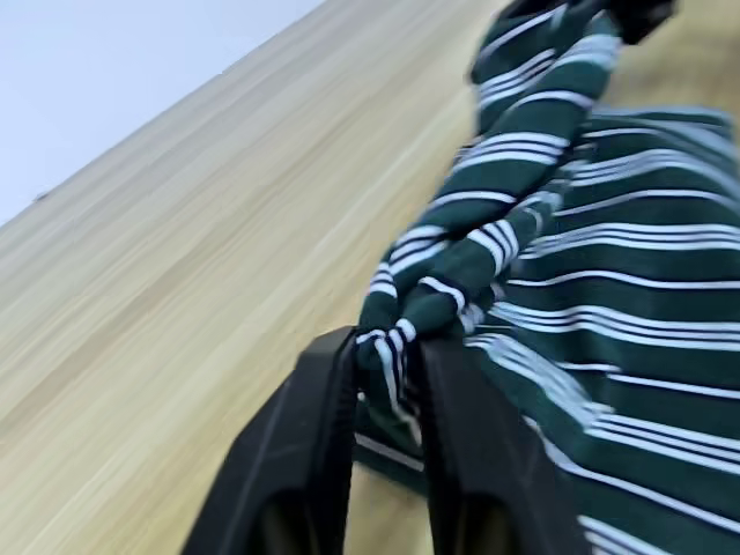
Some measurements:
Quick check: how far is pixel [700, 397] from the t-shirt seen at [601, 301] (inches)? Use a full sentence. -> Taking depth into account, pixel [700, 397] and the t-shirt seen at [601, 301] are 1.8 in apart.
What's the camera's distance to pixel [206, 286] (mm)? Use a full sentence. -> In this image, the depth of pixel [206, 286] is roughly 257 mm.
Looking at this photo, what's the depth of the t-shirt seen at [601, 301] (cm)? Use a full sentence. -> Measured from the camera, the t-shirt seen at [601, 301] is 14.4 cm away.
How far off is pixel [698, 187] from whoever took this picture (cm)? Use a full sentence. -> Pixel [698, 187] appears at a camera distance of 16.0 cm.
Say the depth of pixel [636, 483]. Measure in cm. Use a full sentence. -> The camera is separated from pixel [636, 483] by 10.7 cm.
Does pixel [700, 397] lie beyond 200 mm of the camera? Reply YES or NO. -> NO
